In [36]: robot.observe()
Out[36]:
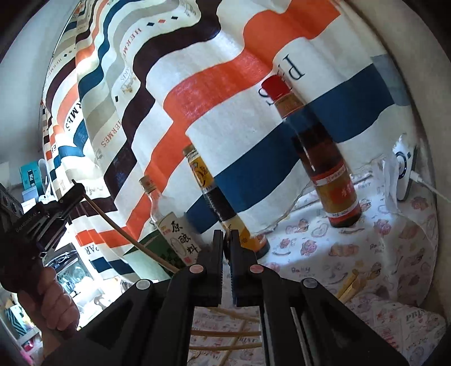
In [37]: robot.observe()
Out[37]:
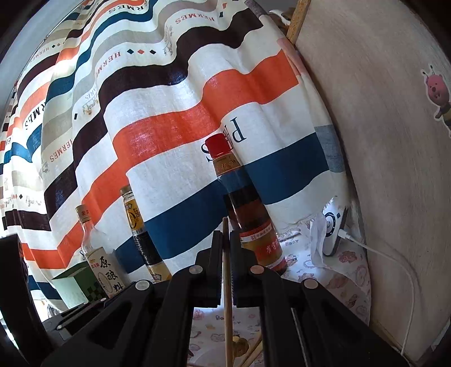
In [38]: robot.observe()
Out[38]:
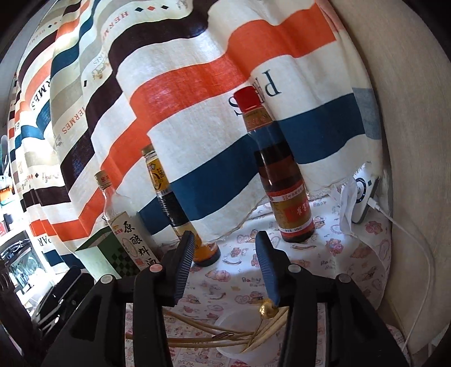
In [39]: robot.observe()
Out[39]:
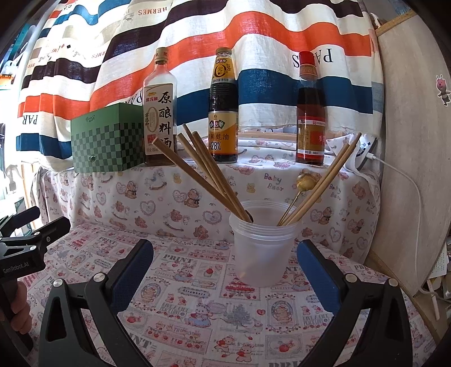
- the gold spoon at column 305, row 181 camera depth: 8 in
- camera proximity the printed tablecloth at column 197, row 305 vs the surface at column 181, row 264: the printed tablecloth at column 197, row 305
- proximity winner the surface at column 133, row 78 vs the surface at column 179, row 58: the surface at column 179, row 58
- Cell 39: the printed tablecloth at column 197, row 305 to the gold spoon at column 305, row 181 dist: 8 in
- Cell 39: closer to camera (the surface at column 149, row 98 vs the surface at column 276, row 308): the surface at column 276, row 308
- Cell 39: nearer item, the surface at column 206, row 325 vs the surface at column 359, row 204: the surface at column 206, row 325
